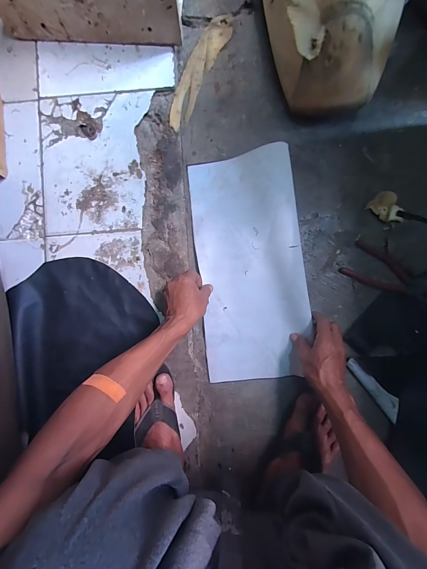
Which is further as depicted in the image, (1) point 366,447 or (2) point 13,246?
(2) point 13,246

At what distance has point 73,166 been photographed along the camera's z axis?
57.5 cm

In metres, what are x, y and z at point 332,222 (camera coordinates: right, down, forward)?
(0.246, -0.127, 0.562)

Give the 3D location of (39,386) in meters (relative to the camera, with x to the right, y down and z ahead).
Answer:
(-0.348, 0.203, 0.545)

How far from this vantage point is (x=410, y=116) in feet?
1.826

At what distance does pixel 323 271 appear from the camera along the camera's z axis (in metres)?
0.560

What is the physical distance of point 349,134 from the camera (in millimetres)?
564

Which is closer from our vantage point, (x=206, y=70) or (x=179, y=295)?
(x=179, y=295)

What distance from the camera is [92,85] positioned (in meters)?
0.582

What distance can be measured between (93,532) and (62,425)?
0.527 ft

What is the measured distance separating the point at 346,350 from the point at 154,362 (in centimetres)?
37.5

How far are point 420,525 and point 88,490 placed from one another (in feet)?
1.181

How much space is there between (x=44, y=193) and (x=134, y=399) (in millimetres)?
474

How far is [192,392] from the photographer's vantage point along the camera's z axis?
1.851 ft

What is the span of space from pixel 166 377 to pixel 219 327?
144 mm

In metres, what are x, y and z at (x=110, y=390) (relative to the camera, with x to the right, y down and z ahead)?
(-0.129, 0.133, 0.341)

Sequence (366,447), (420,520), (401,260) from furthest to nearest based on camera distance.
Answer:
(401,260) > (366,447) > (420,520)

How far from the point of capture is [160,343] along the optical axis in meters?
0.412

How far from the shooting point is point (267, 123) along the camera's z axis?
56.4 cm

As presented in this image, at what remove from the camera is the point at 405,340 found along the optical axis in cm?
52.8

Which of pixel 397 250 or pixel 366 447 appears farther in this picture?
pixel 397 250

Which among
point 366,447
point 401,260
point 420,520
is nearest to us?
point 420,520

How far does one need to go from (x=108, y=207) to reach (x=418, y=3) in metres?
0.744
